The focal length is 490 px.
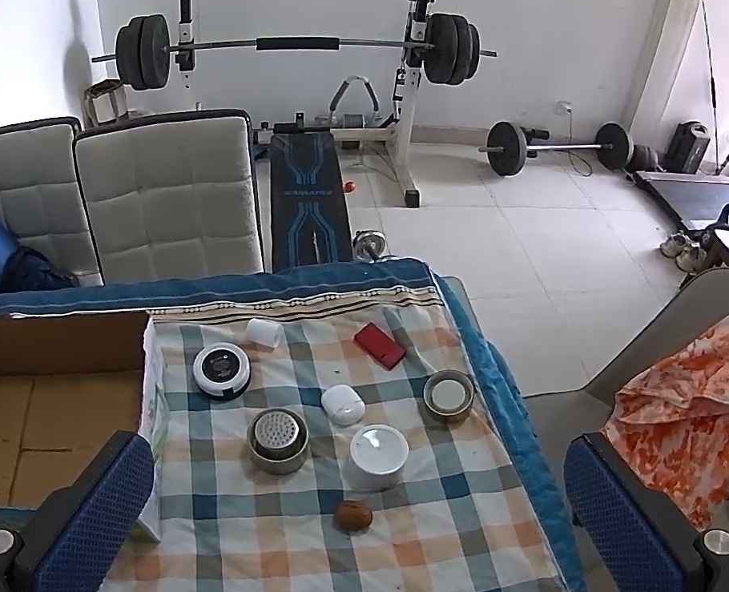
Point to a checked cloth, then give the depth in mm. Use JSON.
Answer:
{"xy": [283, 591], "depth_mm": 442}

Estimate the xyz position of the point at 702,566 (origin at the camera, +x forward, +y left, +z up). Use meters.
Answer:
(0.063, -0.060, -0.048)

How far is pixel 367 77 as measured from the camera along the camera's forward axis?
2.268 metres

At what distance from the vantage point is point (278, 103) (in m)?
2.290

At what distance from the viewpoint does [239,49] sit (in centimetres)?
204.8

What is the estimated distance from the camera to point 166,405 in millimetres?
586

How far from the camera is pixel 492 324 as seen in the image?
1758 mm

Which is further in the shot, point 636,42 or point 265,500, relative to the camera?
point 636,42

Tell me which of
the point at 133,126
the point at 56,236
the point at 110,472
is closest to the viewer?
the point at 110,472

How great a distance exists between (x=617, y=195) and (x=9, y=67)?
9.603 ft

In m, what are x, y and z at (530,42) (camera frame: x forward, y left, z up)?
(2.297, -0.897, 1.361)

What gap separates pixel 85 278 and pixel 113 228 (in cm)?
23.4

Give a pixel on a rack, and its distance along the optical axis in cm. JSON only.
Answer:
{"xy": [414, 37], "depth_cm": 193.1}

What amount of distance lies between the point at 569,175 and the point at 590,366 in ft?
4.584

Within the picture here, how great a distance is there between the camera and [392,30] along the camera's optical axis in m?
2.178

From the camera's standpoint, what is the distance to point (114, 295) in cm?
70.4

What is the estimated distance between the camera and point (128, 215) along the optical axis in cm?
100.8

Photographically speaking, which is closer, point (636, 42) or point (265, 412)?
point (265, 412)

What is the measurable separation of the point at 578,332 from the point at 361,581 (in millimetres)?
1558
